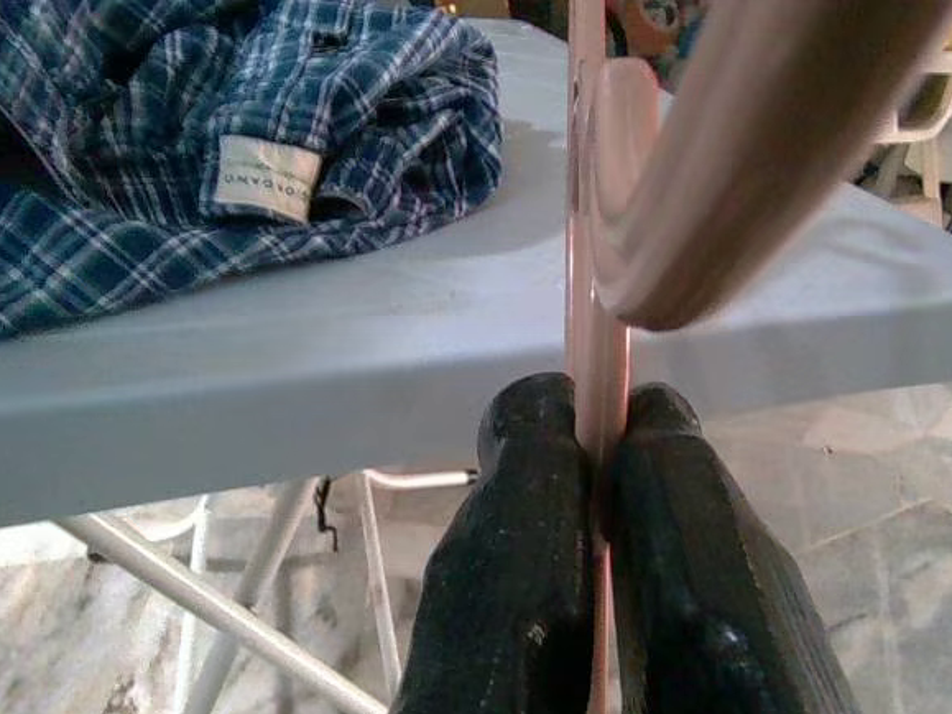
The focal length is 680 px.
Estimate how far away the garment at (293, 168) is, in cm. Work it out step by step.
Actual span: about 15.4 cm
Endpoints: (45, 168), (500, 168)
Span in the image = 500 - 45 = 455 px
Depth = focal length * actual span / span in the image = 680 * 15.4 / 455 = 23.0 cm
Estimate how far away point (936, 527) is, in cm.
118.5
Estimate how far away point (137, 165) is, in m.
0.22
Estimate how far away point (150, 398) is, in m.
0.18
